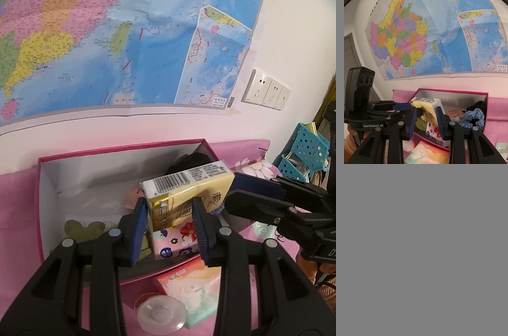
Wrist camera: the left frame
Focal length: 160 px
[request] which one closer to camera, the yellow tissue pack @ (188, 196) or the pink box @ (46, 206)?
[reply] the yellow tissue pack
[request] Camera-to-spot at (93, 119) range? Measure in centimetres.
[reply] around 21.9cm
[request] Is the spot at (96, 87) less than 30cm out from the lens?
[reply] yep
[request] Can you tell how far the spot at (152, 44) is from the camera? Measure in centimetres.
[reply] around 16.8cm
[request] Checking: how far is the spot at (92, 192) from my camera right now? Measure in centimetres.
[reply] around 26.3cm
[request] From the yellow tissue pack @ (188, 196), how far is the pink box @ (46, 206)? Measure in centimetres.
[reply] around 19.2cm
